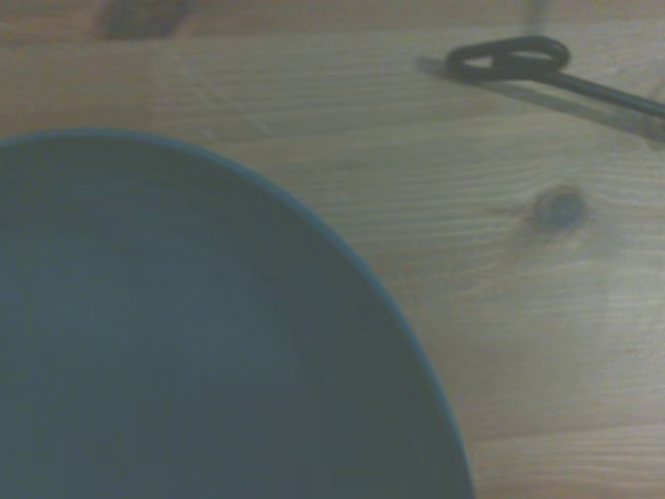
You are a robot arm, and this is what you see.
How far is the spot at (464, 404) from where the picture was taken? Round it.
Roughly 9 inches from the viewpoint.
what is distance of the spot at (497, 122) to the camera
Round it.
That's 9 inches.
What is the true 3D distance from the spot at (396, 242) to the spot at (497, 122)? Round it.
~2 inches
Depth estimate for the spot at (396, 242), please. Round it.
The camera is 8 inches from the spot at (396, 242).
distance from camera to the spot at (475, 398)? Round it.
Around 9 inches.
